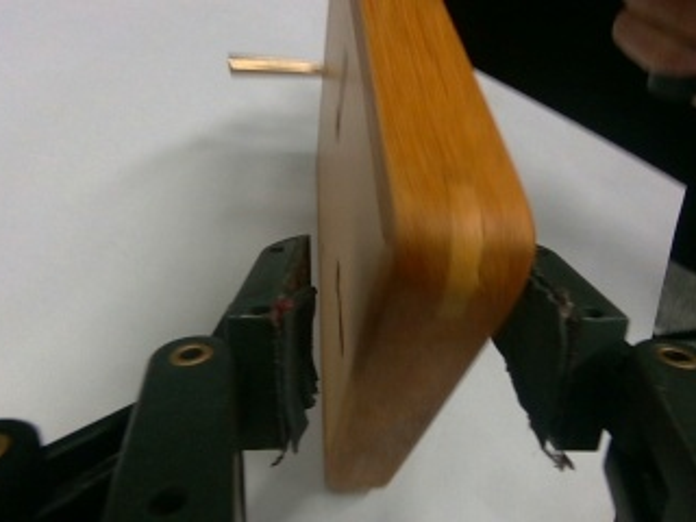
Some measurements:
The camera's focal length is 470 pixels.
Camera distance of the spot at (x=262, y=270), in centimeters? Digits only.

9.1

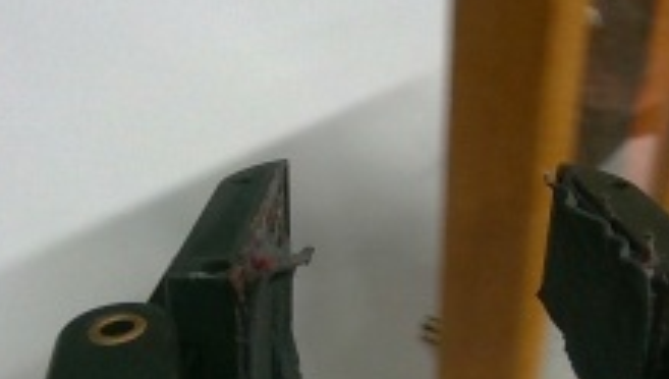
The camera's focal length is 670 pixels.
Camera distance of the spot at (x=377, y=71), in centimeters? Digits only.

33.0

